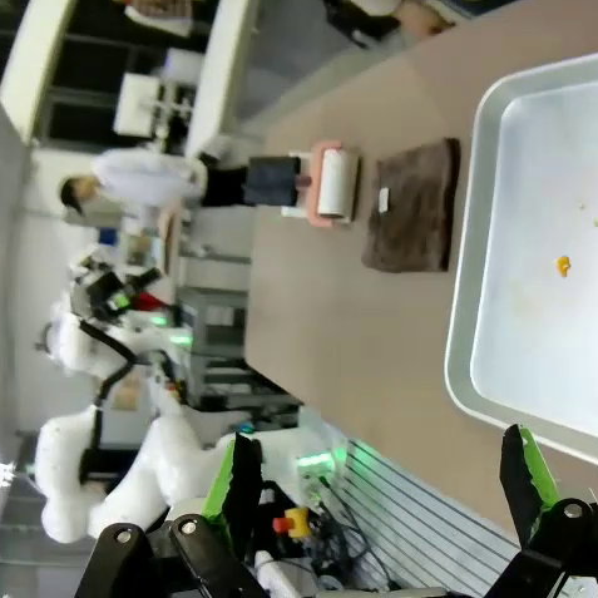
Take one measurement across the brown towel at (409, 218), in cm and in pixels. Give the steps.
Actual span ~ 16.3 cm
Endpoints: (404, 271), (417, 148)
Span in the image = sqrt((417 - 404)**2 + (271 - 148)**2) = 124 px
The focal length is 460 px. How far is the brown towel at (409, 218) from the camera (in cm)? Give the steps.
Distance from the camera = focal length * actual span / span in the image = 460 * 16.3 / 124 = 60.5 cm
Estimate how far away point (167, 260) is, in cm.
222.4
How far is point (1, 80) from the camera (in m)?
3.62
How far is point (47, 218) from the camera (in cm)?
436.0
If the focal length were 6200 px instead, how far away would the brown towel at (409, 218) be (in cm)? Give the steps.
Distance from the camera = focal length * actual span / span in the image = 6200 * 16.3 / 124 = 815.0 cm
